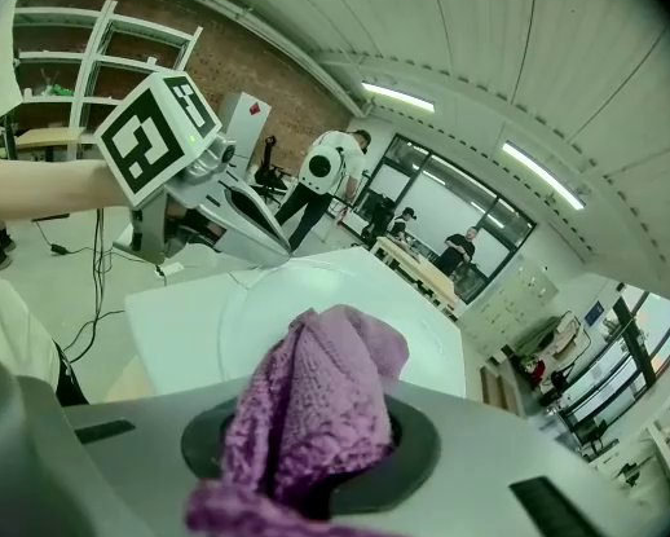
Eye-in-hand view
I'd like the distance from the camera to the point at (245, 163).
2.59 m.
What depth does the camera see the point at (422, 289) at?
4.07 m.
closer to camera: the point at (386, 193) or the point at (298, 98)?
The point at (298, 98).
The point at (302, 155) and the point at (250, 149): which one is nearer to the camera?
The point at (250, 149).
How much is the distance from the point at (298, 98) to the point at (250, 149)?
1.60 m.
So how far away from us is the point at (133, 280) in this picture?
0.95 m.
